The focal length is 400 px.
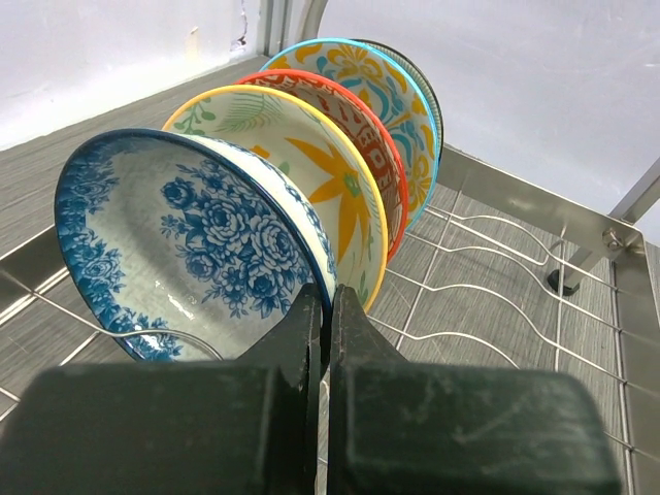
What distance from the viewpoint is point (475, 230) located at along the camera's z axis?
358 millimetres

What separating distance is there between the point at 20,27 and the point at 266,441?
1.314 ft

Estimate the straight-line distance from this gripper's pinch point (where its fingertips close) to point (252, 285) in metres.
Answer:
0.039

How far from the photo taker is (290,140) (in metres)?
0.175

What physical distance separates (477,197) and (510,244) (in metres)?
0.055

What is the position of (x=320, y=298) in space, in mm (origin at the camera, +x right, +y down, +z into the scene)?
(-3, 15, 126)

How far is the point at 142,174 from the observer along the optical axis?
0.153 metres

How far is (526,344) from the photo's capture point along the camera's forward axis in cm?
28.1

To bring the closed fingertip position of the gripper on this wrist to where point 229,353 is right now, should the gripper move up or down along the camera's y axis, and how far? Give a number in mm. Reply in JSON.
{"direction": "down", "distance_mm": 29}

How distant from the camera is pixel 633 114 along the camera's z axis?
15.98 inches

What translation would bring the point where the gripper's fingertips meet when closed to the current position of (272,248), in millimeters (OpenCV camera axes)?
(-20, -17, 10)

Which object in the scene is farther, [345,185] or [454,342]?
[454,342]

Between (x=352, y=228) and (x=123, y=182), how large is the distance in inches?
3.68

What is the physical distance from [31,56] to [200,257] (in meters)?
0.281

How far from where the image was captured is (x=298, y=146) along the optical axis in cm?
17.6

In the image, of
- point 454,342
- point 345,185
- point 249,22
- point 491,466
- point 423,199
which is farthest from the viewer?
point 249,22

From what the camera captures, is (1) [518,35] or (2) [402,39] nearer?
(1) [518,35]

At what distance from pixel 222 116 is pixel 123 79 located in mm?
299

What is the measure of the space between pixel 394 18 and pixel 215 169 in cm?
42.6

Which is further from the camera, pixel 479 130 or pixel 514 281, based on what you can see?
pixel 479 130

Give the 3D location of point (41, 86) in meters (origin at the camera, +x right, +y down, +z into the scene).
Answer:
(-0.243, -0.137, 0.337)

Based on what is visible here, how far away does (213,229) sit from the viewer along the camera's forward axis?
6.61 inches

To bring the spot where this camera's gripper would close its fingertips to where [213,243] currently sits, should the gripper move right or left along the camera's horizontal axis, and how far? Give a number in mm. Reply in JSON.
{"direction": "left", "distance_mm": 47}

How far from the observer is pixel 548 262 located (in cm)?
34.8

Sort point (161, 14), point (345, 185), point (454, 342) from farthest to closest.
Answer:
point (161, 14), point (454, 342), point (345, 185)

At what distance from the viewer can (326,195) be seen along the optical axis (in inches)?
7.22

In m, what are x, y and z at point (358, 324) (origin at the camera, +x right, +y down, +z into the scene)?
(0.007, 0.019, 0.104)
